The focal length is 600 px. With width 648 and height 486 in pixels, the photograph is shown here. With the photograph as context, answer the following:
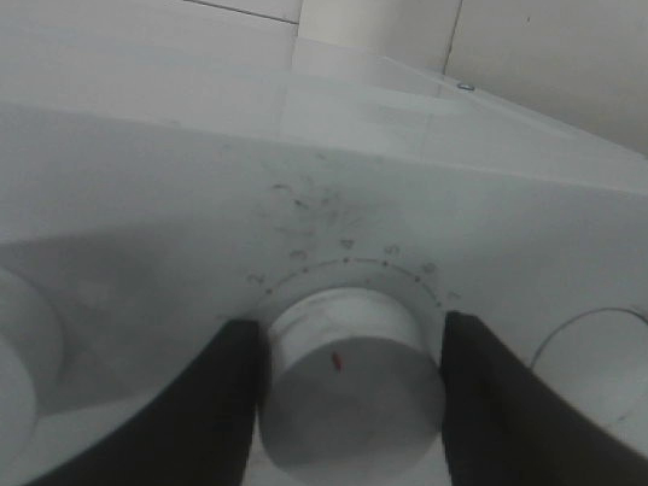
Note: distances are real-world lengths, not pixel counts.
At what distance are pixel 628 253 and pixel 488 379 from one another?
0.06 m

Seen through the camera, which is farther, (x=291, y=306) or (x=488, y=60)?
(x=488, y=60)

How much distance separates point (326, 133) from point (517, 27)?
0.21m

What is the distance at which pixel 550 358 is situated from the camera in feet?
0.46

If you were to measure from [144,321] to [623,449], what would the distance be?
0.09 meters

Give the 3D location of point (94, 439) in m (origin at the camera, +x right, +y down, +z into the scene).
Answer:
(-0.046, 0.040, 0.128)

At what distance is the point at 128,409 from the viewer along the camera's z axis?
127mm

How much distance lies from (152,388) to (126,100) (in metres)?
0.06

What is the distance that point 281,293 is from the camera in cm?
12.2

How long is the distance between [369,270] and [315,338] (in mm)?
21

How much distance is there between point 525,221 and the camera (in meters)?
0.12

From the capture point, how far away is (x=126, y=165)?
0.11 metres

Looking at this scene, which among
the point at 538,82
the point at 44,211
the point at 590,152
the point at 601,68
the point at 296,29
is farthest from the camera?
the point at 296,29

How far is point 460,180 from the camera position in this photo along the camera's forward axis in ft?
0.39

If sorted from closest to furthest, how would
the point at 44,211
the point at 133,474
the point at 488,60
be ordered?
1. the point at 133,474
2. the point at 44,211
3. the point at 488,60

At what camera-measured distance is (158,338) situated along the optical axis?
122 mm

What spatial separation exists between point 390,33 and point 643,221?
381 millimetres

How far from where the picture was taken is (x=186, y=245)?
0.12 m

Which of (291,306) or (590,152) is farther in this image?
(590,152)

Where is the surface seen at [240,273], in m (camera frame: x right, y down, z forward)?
(-0.016, 0.006, 0.119)

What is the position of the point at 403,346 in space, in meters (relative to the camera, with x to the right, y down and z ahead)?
(0.014, 0.018, 0.108)

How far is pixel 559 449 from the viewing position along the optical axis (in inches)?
2.90
